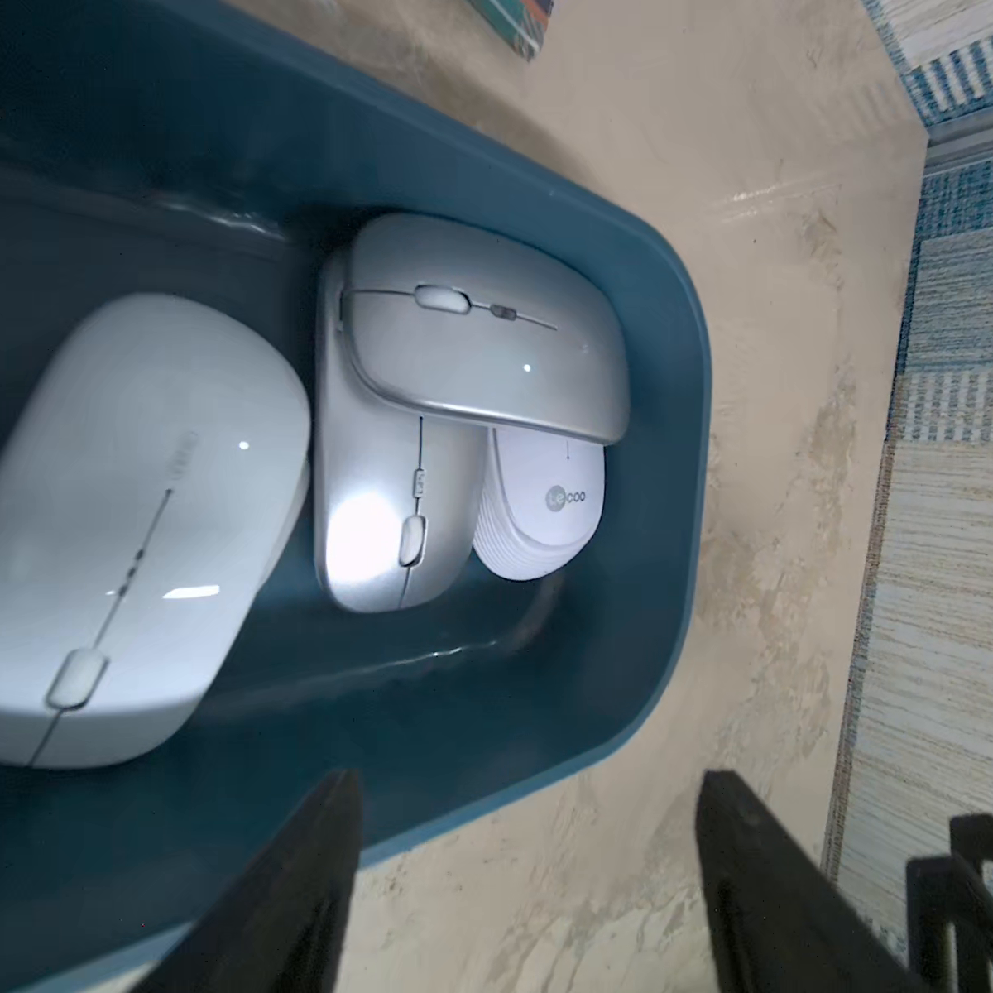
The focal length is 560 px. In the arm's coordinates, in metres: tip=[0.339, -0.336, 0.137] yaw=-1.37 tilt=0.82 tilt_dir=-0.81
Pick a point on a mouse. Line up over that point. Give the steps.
Mouse: at (140, 501)
Going straight down, the gripper lands at: (300, 633)
Error right in the image ≈ -0.044 m
Error up in the image ≈ 0.045 m
Image right, in the arm's axes = (cos(yaw), sin(yaw)) = (cos(-1.37), sin(-1.37)) = (0.199, -0.980)
Image up, in the arm's axes = (-sin(yaw), cos(yaw)) = (0.980, 0.199)
Move = error right * image right + error up * image up = -0.044 * (0.199, -0.980) + 0.045 * (0.980, 0.199) = (0.035, 0.052) m
Goal = tip + move = (0.339, -0.336) + (0.035, 0.052) = (0.374, -0.284) m
Length of the move = sqrt(0.035^2 + 0.052^2) = 0.063 m
Lined up before the move (within 0.02 m)? 0.063 >= 0.02, so no
